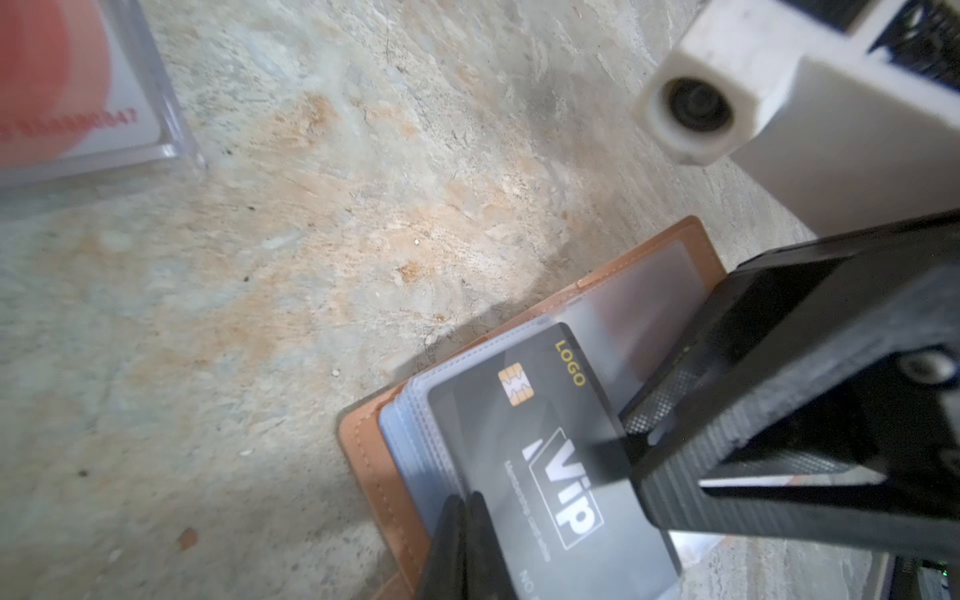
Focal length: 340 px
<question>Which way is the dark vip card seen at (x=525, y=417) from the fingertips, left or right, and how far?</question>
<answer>I'd say 1.7 centimetres to the right.</answer>
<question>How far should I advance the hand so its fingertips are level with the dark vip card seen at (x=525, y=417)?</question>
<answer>1.1 centimetres more.</answer>
